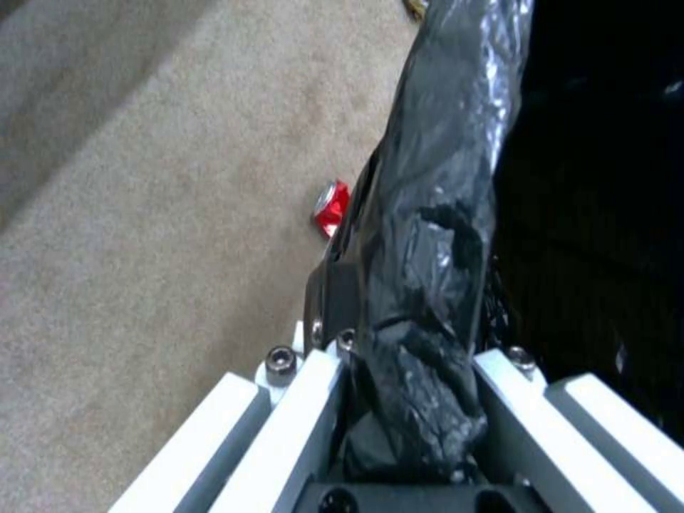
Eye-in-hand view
The distance from the camera to the point at 205,422 is 2.8 inches.
The distance from the camera to the point at 264,282 is 19.8 inches.
The point at 293,135 is at a depth of 22.7 inches.
